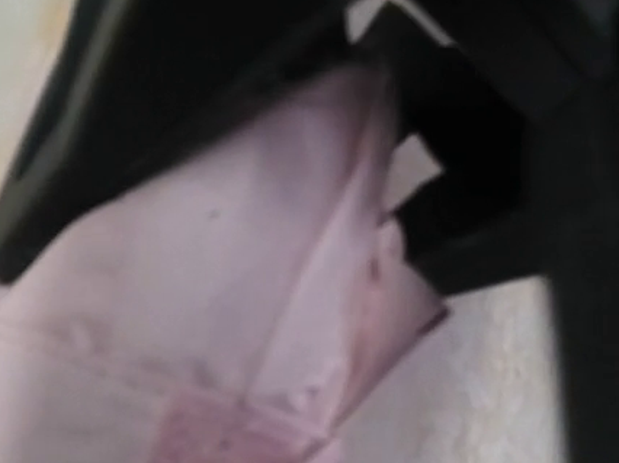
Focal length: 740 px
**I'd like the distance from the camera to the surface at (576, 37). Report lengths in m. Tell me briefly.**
0.083 m from the camera.

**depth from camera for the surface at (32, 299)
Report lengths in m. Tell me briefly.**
Depth: 0.097 m.

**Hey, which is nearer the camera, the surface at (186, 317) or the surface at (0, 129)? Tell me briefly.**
I'd say the surface at (186, 317).

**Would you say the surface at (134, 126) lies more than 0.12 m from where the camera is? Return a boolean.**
False

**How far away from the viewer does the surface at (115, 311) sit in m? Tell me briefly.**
0.093 m or so.

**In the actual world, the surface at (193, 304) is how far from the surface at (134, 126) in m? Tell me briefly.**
The distance is about 0.024 m.

